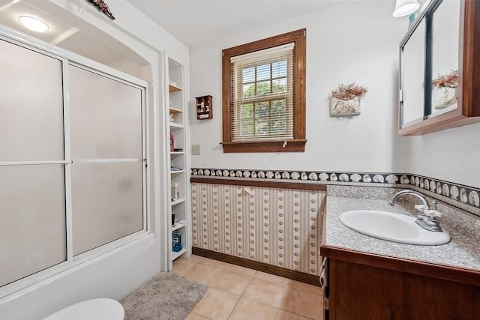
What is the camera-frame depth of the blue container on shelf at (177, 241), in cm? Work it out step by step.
Edge pixels: (176, 231), (177, 252)
Physical size across the view: about 25.0 cm
Apparent size = sqrt((177 - 176)^2 + (252 - 231)^2) = 21 px
Focal length: about 200 px
Depth = focal length * physical size / apparent size = 200 * 25.0 / 21 = 238.1 cm
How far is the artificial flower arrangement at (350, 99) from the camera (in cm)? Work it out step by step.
Edge pixels: (330, 92), (367, 91)
Physical size across the view: about 32.4 cm
Apparent size = sqrt((367 - 330)^2 + (92 - 91)^2) = 37 px
Depth = focal length * physical size / apparent size = 200 * 32.4 / 37 = 175.1 cm
